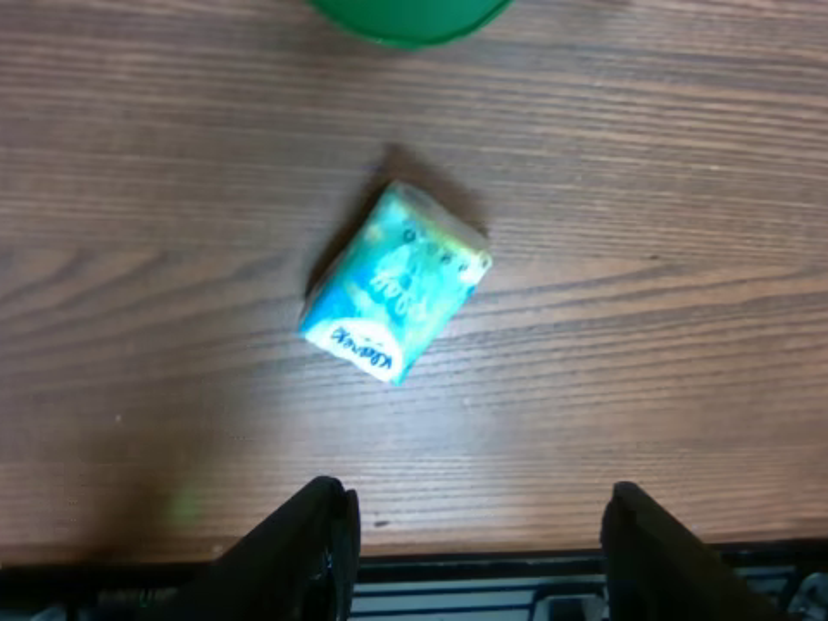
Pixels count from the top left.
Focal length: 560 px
Do you know how wide the teal packet is, in millimetres? Return JSON.
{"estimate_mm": 50}

What's the real length of the teal packet, longest dimension, in millimetres? Return JSON.
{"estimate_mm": 75}

Tell me the distance from the viewpoint to the teal packet. (Unit: millimetres) Return JSON.
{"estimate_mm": 221}

